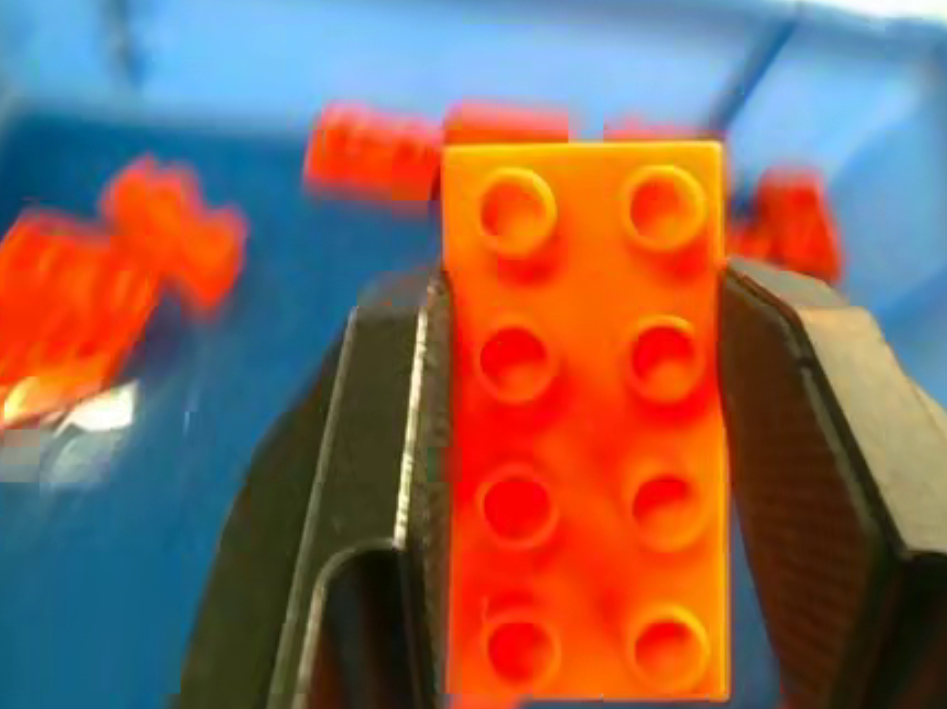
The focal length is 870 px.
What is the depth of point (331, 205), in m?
0.202
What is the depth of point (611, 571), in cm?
9.2
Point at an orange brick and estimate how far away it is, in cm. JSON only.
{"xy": [582, 412], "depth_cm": 9.2}
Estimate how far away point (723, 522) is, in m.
0.091
